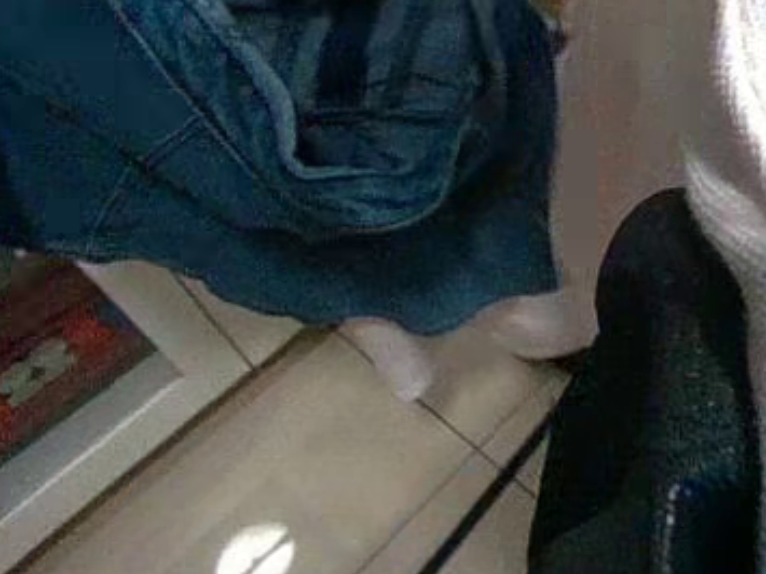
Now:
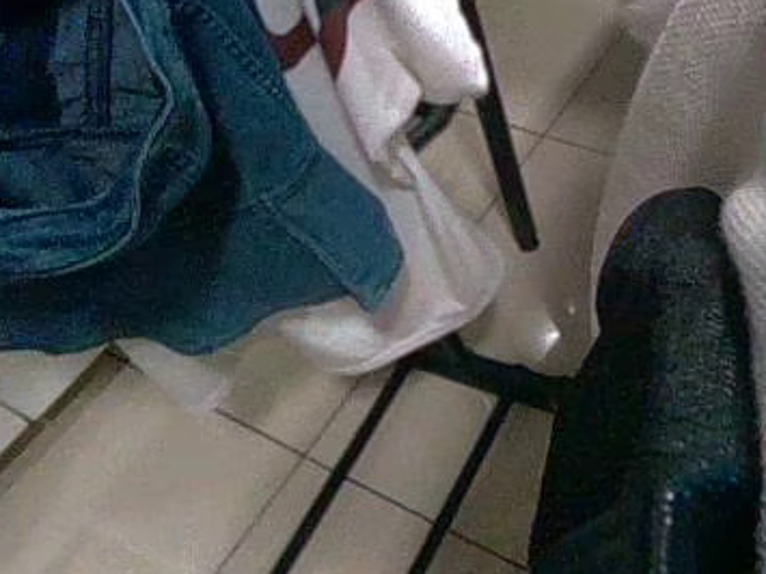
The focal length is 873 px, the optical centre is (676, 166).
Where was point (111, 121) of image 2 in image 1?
[402, 105]
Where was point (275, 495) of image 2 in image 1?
[447, 480]
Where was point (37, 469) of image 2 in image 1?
[248, 410]
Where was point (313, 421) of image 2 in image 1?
[491, 417]
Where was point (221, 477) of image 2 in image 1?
[401, 453]
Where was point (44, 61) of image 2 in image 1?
[361, 45]
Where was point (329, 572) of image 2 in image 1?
[487, 567]
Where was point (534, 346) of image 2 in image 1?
hidden
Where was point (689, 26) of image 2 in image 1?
moved
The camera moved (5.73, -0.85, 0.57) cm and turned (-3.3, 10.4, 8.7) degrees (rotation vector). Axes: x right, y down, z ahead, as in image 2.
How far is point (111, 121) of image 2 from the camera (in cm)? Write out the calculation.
Match in image 1: (402, 105)
Lens distortion: too large to triangulate
Estimated depth ≈ 51.8 cm
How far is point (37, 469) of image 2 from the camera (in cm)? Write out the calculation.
Match in image 1: (248, 410)
Lens distortion: too large to triangulate
Estimated depth ≈ 101.3 cm
